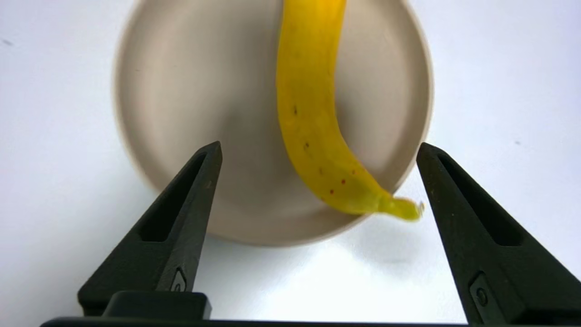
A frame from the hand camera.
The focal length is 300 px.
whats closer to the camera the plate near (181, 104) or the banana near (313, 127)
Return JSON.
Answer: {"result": "banana"}
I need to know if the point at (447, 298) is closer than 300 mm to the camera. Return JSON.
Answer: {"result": true}
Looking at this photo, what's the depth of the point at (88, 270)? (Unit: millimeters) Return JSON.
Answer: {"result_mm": 217}
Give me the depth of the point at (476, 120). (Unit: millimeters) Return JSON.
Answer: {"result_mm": 243}
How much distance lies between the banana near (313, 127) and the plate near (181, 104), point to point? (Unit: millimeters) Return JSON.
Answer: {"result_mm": 105}
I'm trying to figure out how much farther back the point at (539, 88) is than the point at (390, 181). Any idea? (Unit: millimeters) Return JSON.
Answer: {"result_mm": 38}
